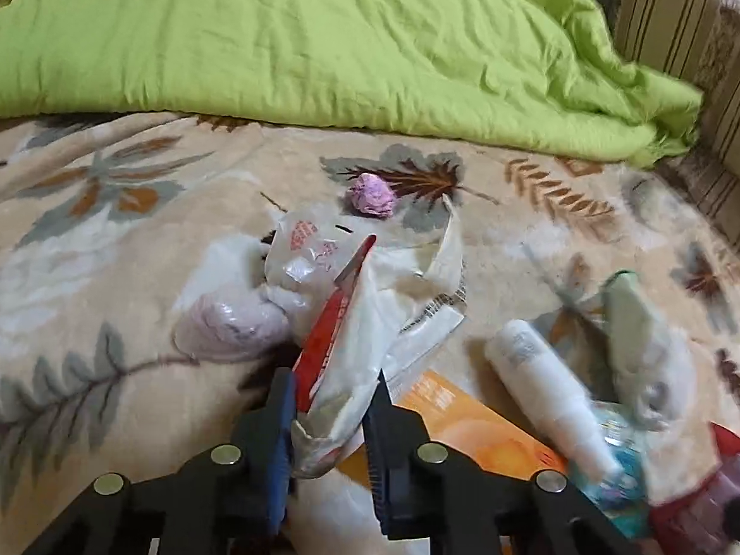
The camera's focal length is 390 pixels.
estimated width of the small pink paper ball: 3.3 cm.
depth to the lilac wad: 14.4 cm.
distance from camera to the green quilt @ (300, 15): 33.5 cm.
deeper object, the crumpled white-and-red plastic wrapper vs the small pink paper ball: The small pink paper ball.
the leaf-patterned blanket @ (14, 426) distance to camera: 12.1 cm.
